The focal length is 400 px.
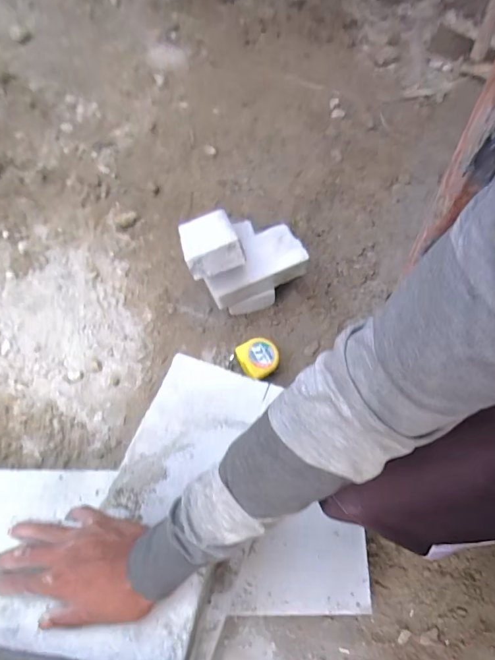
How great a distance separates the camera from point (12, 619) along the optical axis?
1.167ft

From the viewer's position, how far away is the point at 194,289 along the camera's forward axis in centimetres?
91.8

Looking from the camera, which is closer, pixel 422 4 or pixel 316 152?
pixel 316 152

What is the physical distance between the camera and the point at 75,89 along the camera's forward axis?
1376mm

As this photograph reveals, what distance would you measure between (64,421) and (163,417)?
0.265 m

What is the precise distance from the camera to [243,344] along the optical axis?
2.585 feet

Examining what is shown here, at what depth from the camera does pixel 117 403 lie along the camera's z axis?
0.756 m

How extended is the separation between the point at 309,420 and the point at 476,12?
1.861 metres

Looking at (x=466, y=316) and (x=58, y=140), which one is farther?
(x=58, y=140)

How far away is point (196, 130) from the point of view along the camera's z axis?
122.3cm

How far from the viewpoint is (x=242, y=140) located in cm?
120.4

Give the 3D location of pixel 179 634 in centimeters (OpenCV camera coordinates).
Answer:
(-6.4, 29.4, 33.9)

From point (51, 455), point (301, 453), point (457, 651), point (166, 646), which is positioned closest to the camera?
point (301, 453)

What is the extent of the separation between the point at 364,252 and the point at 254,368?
0.393 meters

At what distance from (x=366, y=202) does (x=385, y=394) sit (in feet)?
2.929

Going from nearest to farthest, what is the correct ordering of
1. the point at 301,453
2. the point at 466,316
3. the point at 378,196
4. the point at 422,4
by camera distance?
the point at 466,316
the point at 301,453
the point at 378,196
the point at 422,4

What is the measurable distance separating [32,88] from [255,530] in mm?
1498

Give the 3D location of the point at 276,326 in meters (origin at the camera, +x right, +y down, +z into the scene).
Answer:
(0.066, 0.009, 0.847)

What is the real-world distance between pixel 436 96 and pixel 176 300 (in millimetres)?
1037

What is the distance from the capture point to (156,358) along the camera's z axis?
0.814 metres

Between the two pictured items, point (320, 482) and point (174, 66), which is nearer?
point (320, 482)

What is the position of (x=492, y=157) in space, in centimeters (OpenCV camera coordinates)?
(21.3, -14.0, 36.3)

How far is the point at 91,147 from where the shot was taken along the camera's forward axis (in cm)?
119.1
